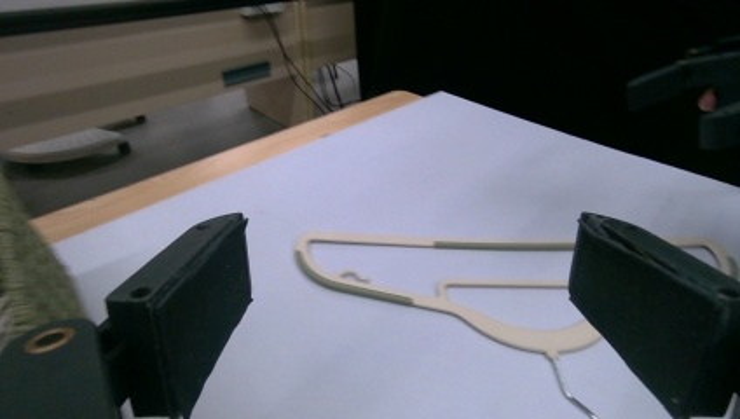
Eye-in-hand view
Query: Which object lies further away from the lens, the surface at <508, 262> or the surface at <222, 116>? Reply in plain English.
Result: The more distant is the surface at <222, 116>.
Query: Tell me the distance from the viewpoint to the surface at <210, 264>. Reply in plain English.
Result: I'd say 7.7 cm.
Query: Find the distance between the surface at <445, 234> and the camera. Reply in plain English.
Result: The depth is 39.0 cm.
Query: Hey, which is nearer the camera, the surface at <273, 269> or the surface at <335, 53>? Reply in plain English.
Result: The surface at <273, 269>.
